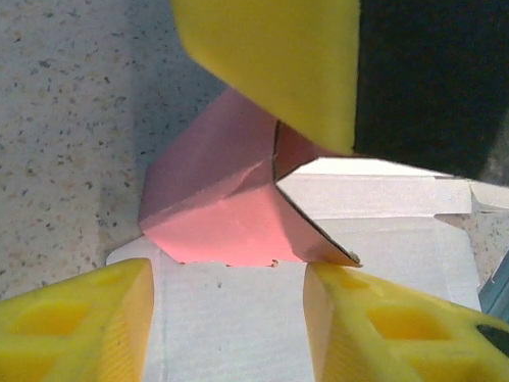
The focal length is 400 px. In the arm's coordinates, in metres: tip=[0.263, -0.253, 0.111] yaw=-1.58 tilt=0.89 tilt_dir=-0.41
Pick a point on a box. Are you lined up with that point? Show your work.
Box: at (212, 198)
Where the gripper would land, going straight down: (132, 275)
Gap right in the image: about -0.001 m
Gap up in the image: about 0.021 m
Image right, in the arm's axes = (cos(yaw), sin(yaw)) = (cos(-1.58), sin(-1.58)) = (-0.009, -1.000)
Image up, in the arm's axes = (-sin(yaw), cos(yaw)) = (1.000, -0.009)
Move = gap right * image right + gap up * image up = -0.001 * (-0.009, -1.000) + 0.021 * (1.000, -0.009) = (0.021, 0.001) m
New position = tip + move = (0.263, -0.253) + (0.021, 0.001) = (0.284, -0.252) m
Length of the move = sqrt(0.021^2 + 0.001^2) = 0.021 m
Lined up (within 0.02 m)? 0.021 >= 0.02, so no
